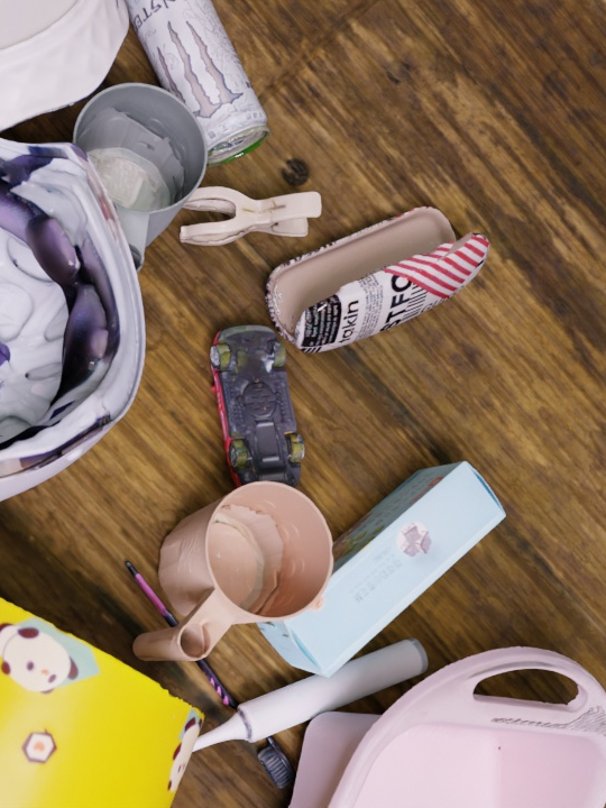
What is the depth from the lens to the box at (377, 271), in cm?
74.7
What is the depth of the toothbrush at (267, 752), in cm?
69.4
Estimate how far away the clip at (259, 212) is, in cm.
72.9
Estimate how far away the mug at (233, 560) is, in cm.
65.1
